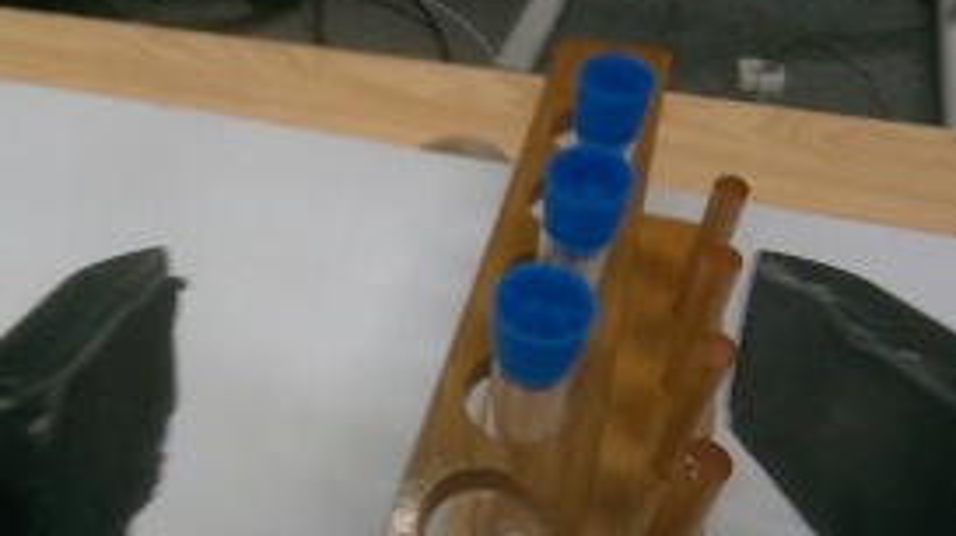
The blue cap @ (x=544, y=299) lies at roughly 12.9 centimeters from the camera.
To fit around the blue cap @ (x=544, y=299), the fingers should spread 1.5 centimeters.
